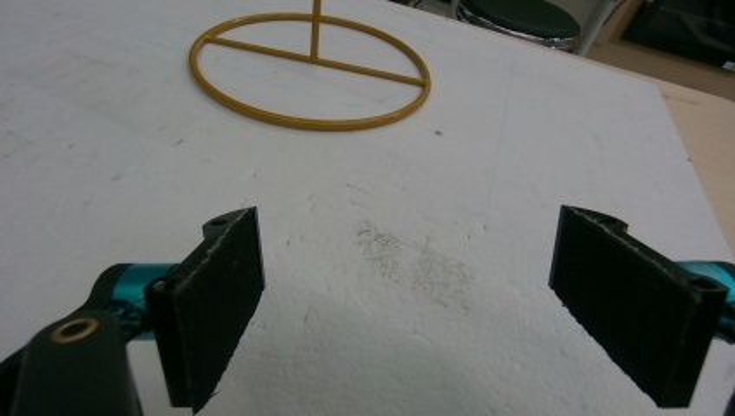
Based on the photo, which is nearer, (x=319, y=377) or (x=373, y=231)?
(x=319, y=377)

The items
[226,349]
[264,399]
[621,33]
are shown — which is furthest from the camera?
[621,33]

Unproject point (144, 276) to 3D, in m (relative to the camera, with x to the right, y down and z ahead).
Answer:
(-0.043, 0.013, 0.072)

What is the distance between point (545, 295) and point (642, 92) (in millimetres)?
252

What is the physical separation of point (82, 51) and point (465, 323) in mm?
265

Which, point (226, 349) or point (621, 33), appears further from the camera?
point (621, 33)

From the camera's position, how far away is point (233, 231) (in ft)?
0.27

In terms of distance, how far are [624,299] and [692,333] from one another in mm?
14

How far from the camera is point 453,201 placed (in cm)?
18.2

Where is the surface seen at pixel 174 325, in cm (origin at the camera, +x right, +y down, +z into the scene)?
(-3.1, 1.9, 6.1)

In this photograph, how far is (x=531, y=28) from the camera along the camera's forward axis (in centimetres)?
87.8

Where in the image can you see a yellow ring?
(345, 122)

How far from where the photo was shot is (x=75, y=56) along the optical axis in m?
0.22

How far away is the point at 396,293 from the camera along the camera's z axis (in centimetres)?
14.2

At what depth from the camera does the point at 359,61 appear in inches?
10.60

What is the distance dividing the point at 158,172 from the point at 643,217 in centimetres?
24.0

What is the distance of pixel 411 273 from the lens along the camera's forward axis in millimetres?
149

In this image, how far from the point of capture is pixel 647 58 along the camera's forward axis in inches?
79.75

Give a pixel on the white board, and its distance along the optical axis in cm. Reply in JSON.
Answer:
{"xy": [103, 148], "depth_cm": 17.2}
